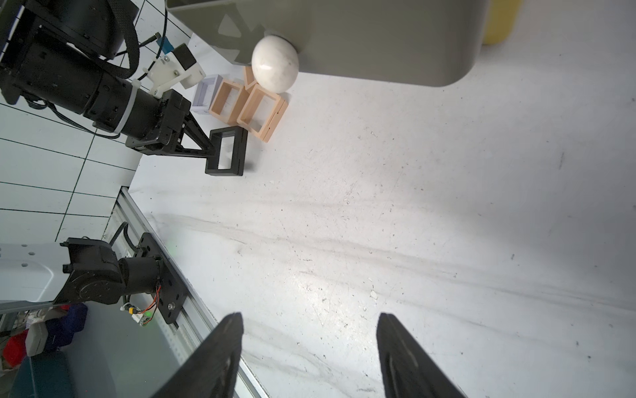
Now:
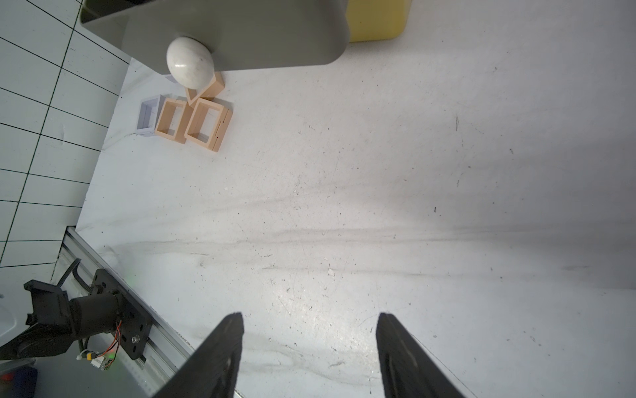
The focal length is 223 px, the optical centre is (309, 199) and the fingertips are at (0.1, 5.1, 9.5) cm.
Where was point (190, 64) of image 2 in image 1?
[278, 68]
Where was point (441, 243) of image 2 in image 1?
[514, 296]
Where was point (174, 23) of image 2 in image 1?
[267, 19]
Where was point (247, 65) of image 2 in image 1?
[335, 72]
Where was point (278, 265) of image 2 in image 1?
[317, 272]
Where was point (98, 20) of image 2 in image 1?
[185, 7]
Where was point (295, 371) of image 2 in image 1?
[320, 382]
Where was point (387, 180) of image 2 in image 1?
[456, 210]
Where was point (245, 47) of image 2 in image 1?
[341, 55]
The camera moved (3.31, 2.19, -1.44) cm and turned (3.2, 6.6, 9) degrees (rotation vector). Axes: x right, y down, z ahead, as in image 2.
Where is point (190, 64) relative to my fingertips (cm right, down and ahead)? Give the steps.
Match in image 1: (278, 68)
Lens distortion: small
Corrected for the turn = (278, 68) rotated by (-3.2, -6.6, -9) degrees = (233, 89)
Shift in x = 233 − 190 = 43 px
Pixels from centre = 233 − 309 = -76 px
Depth = (focal length × move right − pixels from centre × move ahead) / shift = (223 × 3.31 − (-76) × (-1.44)) / 43 = (738.13 − 109.44) / 43 = 628.69 / 43 = 14.6 cm
Right of the camera ≈ -7.8 cm
Down from the camera ≈ -8.2 cm
Offset = (right, down, depth) − fingertips = (-7.8, -8.2, 14.6) − (0.1, 5.1, 9.5) = (-7.9, -13.3, 5.1) cm
Would the fingertips close on that exact spot? no
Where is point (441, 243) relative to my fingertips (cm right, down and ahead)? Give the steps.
Match in image 1: (514, 296)
Lens distortion: small
Corrected for the turn = (514, 296) rotated by (-3.2, -6.6, -9) degrees = (487, 272)
Shift in x = 487 − 441 = 46 px
Pixels from centre = 487 − 309 = 178 px
Depth = (focal length × move right − pixels from centre × move ahead) / shift = (223 × 3.31 − 178 × (-1.44)) / 46 = (738.13 − (-256.32)) / 46 = 994.45 / 46 = 21.6 cm
Right of the camera ≈ 12.8 cm
Down from the camera ≈ 4.0 cm
Offset = (right, down, depth) − fingertips = (12.8, 4.0, 21.6) − (0.1, 5.1, 9.5) = (12.7, -1.1, 12.1) cm
Would the fingertips close on that exact spot? no
